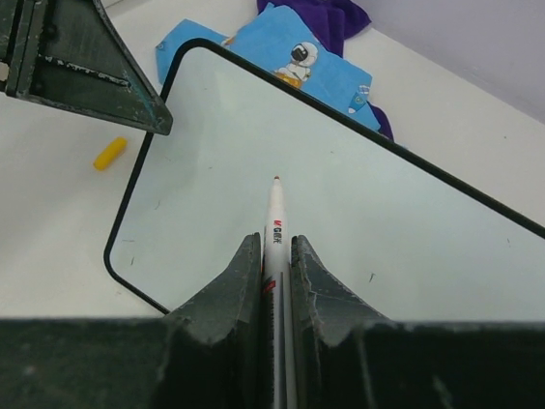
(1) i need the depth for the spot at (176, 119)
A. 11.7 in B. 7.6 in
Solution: A. 11.7 in
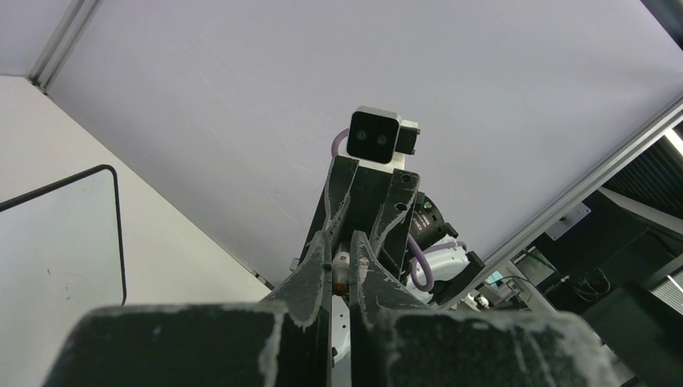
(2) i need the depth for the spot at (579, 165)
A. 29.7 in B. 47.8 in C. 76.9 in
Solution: A. 29.7 in
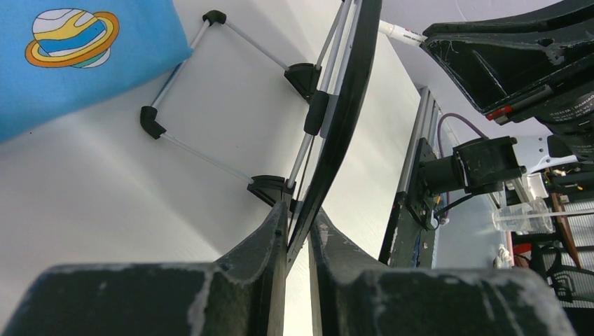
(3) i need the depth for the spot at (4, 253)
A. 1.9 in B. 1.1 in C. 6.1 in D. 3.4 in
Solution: C. 6.1 in
